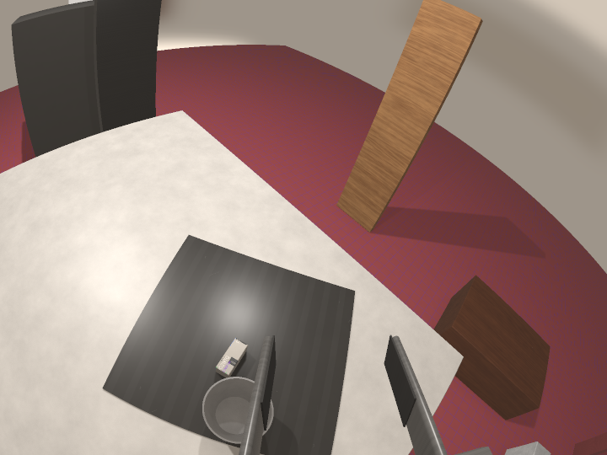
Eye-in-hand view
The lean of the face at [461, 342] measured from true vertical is 1 deg.
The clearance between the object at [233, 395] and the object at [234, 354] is 1.9 centimeters.
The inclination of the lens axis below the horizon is 44 deg.
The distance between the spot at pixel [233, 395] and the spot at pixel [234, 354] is 6.1 centimeters.
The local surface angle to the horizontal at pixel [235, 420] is 0 deg.
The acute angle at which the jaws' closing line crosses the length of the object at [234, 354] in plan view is 67 deg.
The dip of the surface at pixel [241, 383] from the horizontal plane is 82 deg.
